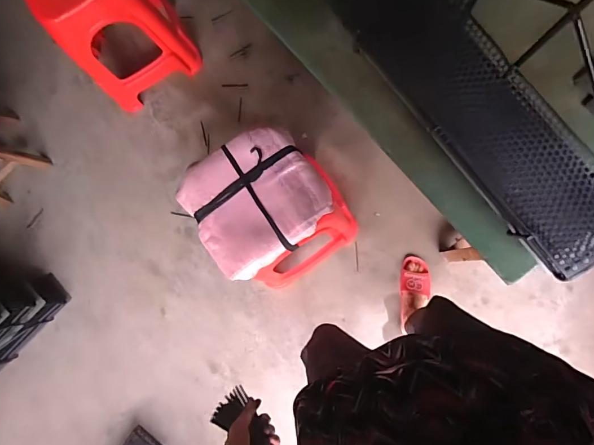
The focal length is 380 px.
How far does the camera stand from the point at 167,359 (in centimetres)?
140.4

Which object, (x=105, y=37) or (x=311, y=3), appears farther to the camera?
(x=105, y=37)

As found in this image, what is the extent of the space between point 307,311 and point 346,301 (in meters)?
0.14

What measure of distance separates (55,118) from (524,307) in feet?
6.29

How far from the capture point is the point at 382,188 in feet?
4.25

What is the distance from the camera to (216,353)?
4.448 ft

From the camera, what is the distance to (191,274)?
1404 millimetres

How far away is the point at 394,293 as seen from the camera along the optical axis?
1.31 meters

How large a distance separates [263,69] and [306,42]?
2.456 ft

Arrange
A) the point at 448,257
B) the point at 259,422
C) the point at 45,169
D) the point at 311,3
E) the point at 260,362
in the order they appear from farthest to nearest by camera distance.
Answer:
the point at 45,169, the point at 260,362, the point at 448,257, the point at 311,3, the point at 259,422

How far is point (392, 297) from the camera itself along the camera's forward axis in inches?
51.59

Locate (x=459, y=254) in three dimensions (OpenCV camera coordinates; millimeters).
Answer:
(512, 100, 1197)

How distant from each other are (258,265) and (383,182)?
0.59 meters

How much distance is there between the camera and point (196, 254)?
4.572 ft

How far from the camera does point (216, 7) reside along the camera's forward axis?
57.21 inches

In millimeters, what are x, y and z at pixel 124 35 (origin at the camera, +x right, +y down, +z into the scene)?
(-718, -782, 1561)

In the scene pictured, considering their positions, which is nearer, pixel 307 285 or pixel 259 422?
pixel 259 422

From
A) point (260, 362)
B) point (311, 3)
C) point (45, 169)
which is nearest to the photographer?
point (311, 3)

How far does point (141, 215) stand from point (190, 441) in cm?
83.6

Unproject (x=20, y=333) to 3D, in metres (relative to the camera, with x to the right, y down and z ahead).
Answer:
(-0.982, 0.396, 1.349)

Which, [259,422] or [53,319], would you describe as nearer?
[259,422]

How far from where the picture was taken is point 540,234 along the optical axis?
0.59 metres

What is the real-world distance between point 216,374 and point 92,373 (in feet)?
1.65
